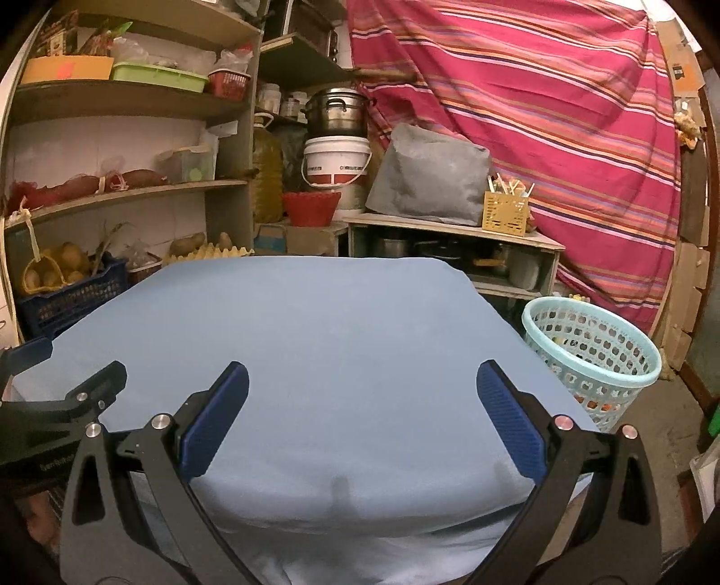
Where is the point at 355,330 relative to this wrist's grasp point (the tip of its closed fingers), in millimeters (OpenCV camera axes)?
(-7, 19, 225)

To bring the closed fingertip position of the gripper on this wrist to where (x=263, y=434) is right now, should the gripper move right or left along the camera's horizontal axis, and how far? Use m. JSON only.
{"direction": "left", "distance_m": 0.076}

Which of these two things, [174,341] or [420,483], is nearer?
[420,483]

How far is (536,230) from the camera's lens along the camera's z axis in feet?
3.494

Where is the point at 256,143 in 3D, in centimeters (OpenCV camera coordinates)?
(-42.8, -59.4, 98.7)

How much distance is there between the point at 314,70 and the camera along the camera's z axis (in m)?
1.042

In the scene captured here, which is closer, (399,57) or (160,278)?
(160,278)

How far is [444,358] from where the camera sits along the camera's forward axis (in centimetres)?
29.2

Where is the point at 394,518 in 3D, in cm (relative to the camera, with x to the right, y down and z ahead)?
(2.2, 14.7, 13.0)

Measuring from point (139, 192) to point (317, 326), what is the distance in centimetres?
61.5

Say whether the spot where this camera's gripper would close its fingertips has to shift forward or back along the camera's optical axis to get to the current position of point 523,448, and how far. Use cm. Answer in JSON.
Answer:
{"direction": "back", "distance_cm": 6.5}

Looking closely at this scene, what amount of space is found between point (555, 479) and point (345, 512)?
143mm

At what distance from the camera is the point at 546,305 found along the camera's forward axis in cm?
39.9

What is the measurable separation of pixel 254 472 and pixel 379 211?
111.1cm

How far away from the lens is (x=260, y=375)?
25.9 centimetres

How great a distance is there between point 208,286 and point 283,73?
1176 millimetres

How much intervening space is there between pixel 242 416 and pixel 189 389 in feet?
0.232

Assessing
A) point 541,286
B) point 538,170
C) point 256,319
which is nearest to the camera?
point 256,319

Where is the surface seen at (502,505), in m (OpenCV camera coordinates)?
(0.097, 0.148, 0.126)

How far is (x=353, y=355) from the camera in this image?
29.8cm

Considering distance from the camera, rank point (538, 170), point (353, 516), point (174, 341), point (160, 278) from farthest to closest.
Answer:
point (538, 170), point (160, 278), point (174, 341), point (353, 516)

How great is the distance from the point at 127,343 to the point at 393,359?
1.170 ft

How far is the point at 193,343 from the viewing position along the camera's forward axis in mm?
302

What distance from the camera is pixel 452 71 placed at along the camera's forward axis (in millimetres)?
940

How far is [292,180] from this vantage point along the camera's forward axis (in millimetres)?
1251

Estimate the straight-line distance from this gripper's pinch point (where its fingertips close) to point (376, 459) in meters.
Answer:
0.097

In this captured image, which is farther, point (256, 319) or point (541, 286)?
point (541, 286)
